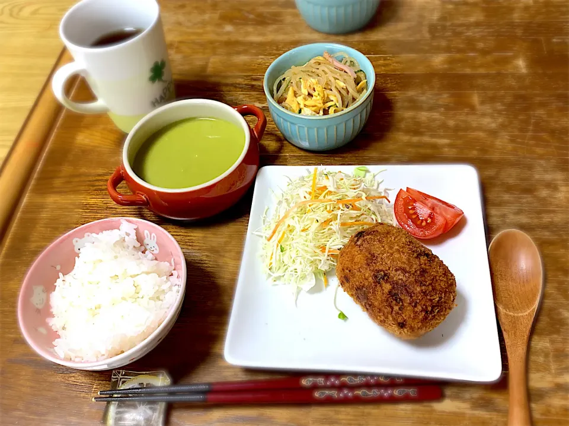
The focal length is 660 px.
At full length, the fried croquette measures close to 3 inches.
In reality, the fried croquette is 2 inches wide.
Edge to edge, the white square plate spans 7 inches.
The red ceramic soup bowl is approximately 4 inches in width.
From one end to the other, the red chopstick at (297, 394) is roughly 9 inches.
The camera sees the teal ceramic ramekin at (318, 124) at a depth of 21 inches.
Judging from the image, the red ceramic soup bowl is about 5 inches long.
